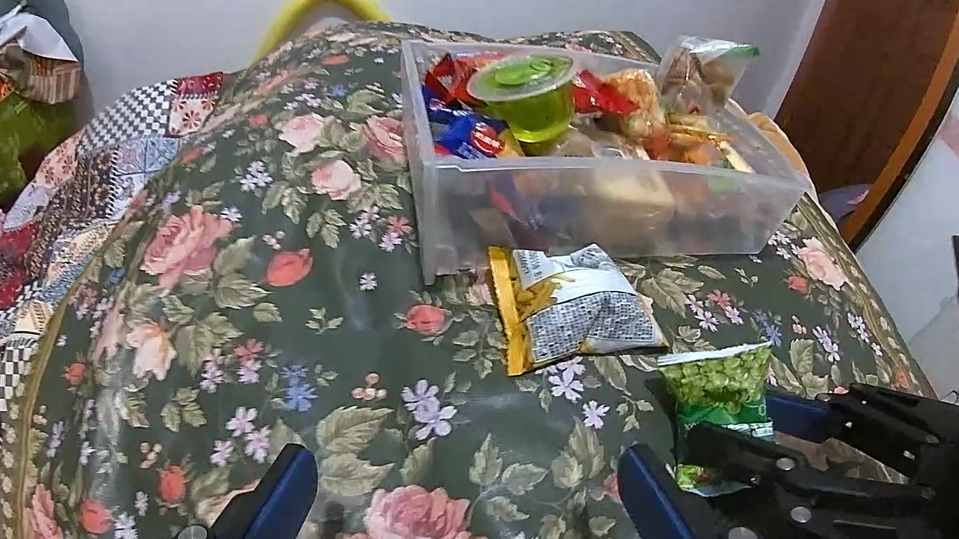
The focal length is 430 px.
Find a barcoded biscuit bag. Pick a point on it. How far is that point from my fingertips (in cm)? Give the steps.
Where the fingertips would meet: at (468, 444), depth ≈ 13.1 cm
Barcoded biscuit bag: at (562, 307), depth ≈ 18.4 cm
Ahead = object depth - fingertip depth = 18.4 - 13.1 = 5.3 cm
Right of the fingertips ≈ 4.1 cm
Down from the fingertips ≈ -4.7 cm
Total distance = sqrt(ahead^2 + right^2 + down^2) = sqrt(5.3^2 + 4.1^2 + (-4.7)^2) = 8.2 cm
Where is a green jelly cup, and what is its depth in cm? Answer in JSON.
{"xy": [523, 88], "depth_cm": 17.4}
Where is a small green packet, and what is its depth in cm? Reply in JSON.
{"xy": [719, 388], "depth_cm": 15.8}
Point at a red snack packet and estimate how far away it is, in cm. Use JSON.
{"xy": [592, 95], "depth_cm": 21.5}
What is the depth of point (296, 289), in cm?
22.2
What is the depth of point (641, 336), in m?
0.188
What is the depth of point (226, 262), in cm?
22.1
